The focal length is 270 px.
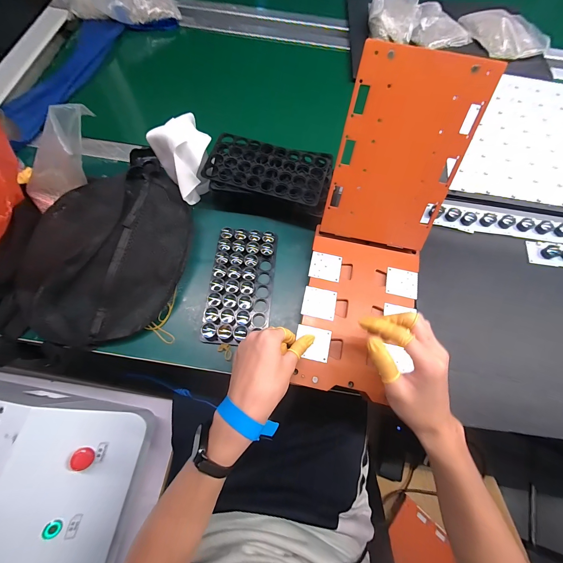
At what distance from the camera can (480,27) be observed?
65.7cm

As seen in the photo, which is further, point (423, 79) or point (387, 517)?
point (387, 517)

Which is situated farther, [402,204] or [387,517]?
[387,517]

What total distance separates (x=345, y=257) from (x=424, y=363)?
0.204 metres

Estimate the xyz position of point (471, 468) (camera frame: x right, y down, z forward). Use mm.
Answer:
(212, 208, 295)

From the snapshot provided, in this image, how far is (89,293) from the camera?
390 mm

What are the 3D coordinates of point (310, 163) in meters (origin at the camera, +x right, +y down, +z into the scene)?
(0.048, -0.196, 0.444)

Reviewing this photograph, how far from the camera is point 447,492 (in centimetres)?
30.9

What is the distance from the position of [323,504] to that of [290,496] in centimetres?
5.8

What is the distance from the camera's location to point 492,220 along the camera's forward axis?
47.5 cm

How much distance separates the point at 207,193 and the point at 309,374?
0.359 meters

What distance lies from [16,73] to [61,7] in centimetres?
29.4

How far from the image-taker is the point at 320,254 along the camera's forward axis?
420 millimetres

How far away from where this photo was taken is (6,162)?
1.047ft

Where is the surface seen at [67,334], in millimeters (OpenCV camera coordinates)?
(-300, 74, 374)

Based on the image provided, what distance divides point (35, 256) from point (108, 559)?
49.0 cm

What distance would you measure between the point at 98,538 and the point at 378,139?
27.81 inches

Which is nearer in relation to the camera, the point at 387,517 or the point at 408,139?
the point at 408,139

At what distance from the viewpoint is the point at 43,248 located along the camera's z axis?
0.408 meters

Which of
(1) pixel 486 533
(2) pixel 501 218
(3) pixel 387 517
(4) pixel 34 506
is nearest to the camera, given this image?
(1) pixel 486 533

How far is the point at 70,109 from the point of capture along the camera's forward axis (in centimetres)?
38.9

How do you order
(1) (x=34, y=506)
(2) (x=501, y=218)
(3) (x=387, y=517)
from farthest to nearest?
(3) (x=387, y=517)
(2) (x=501, y=218)
(1) (x=34, y=506)

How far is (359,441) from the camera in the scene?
1.620ft
